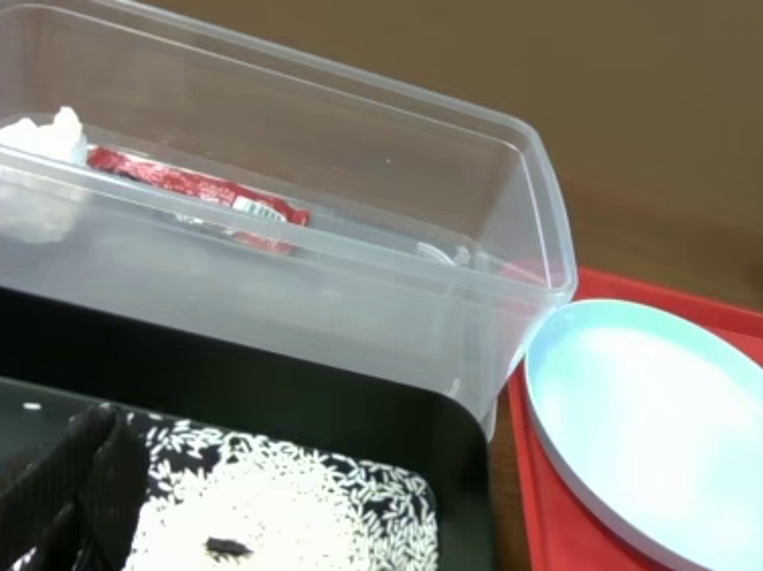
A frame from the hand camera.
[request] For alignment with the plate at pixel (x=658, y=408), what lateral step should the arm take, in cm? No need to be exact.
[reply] 11 right
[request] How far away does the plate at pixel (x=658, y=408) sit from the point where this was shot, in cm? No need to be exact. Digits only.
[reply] 38
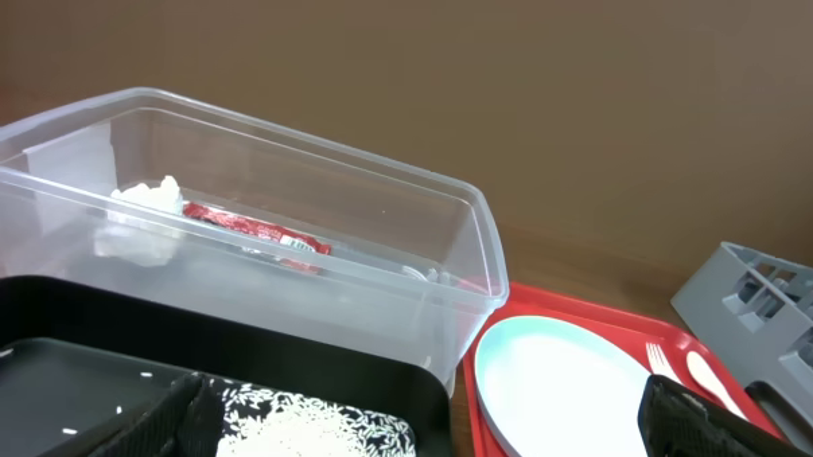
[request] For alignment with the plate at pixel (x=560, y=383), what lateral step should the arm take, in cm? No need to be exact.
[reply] 11 right
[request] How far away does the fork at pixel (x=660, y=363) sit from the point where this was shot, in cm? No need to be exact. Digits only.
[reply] 43
